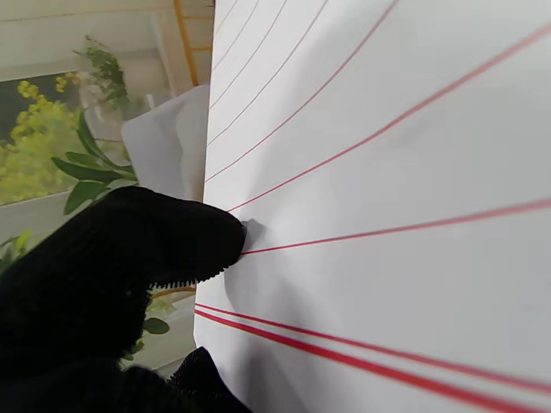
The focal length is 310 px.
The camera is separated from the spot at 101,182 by 48.6 cm.
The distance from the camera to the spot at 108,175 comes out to 49.1 cm.
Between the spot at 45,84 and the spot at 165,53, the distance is 18.9 cm.
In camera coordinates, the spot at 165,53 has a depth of 52.7 cm.
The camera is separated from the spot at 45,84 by 45.9 cm.
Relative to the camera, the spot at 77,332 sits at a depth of 5.5 cm.
